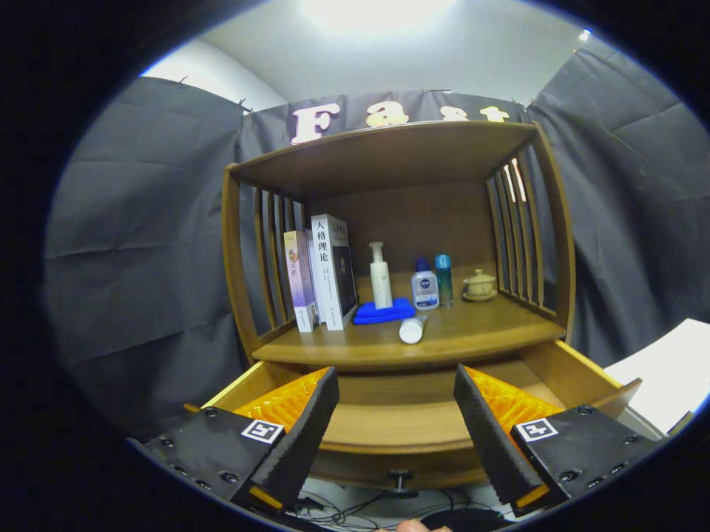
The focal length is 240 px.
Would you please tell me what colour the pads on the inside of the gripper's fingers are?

They are orange.

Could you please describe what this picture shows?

A fisheye view shows a gripper in front of a wooden cabinet with an open drawer and a shelf holding books, bottles, a folded cloth and a small lidded pot, with dark fabric hung around it.

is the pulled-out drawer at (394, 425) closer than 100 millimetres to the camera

No

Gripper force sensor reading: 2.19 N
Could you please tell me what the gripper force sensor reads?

The gripper force sensor reads 2.19 N.

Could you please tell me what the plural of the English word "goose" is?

The plural of "goose" is "geese".

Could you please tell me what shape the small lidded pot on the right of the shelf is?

It is rounded, with a small knob on its lid.

